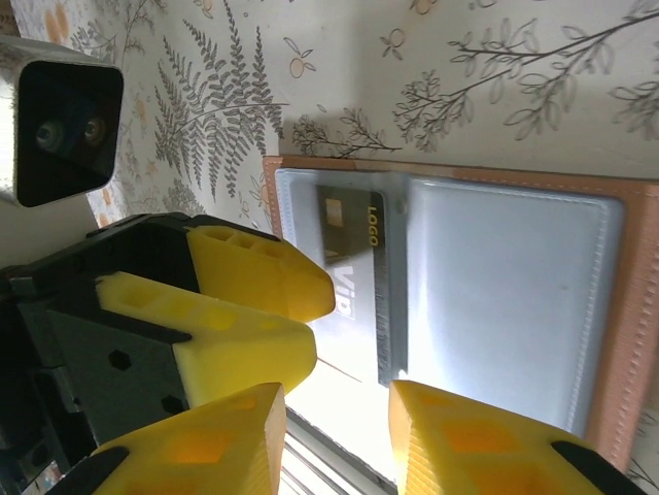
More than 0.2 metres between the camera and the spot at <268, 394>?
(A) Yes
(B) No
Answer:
(B) No
